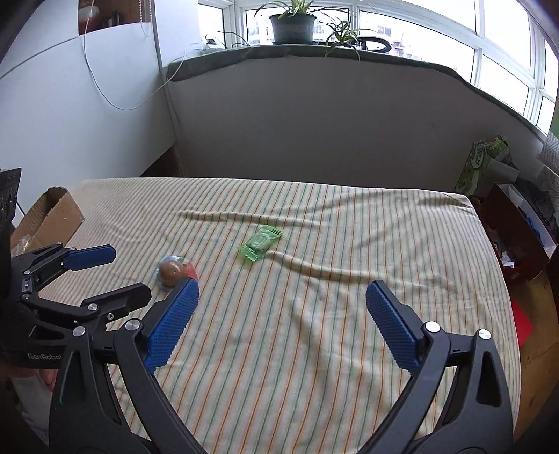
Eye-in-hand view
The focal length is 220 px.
Q1. Do you think the surface at <453, 159> or the surface at <225, 210> is closer to the camera? Tell me briefly.
A1. That's the surface at <225, 210>.

Q2. I want to know how far the surface at <188, 257> is from the camera. Tell me briefly.
A2. About 0.210 m from the camera.

Q3. What distance is the surface at <259, 95> from the camera at? Tell me briefly.
A3. It's about 0.568 m away.

Q4. Compute the norm of the vector from the surface at <188, 257> to the surface at <225, 210>. Tell me briefly.
A4. Roughly 0.075 m in a straight line.

Q5. Measure the straight-line distance from the surface at <453, 159> to the surface at <354, 60>. Tell me briefly.
A5. Close to 0.471 m.

Q6. Work out how far the surface at <217, 295> is from the camera's viewpoint. Tell me briefly.
A6. Around 0.179 m.

